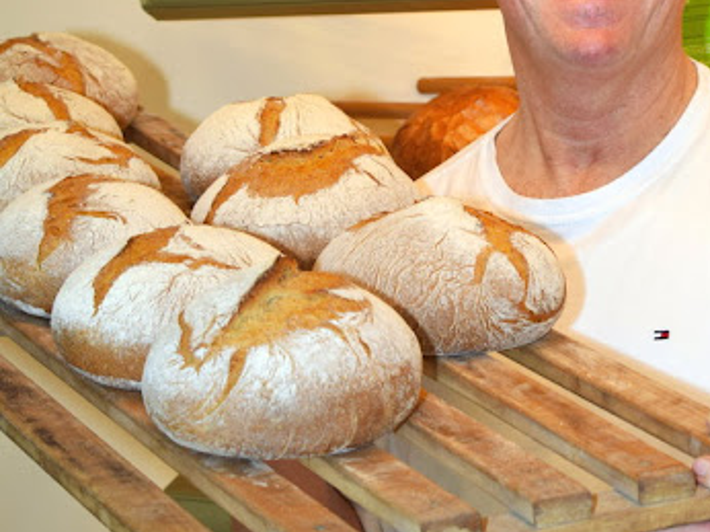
depth check: the wooden slat at <639, 399> vs point <596, 144>, which is farther
Point <596, 144>
Tell me the distance from the viewpoint to the flour-dusted bread at <282, 366>. Roughly is fine.
Approx. 1.2 m
Where along the depth axis is point <294, 159>, counting from the camera? Roughly is fine.
Approx. 1.5 m
Identify whichever of point <68, 62> and point <409, 413> lies farther from the camera.
Point <68, 62>
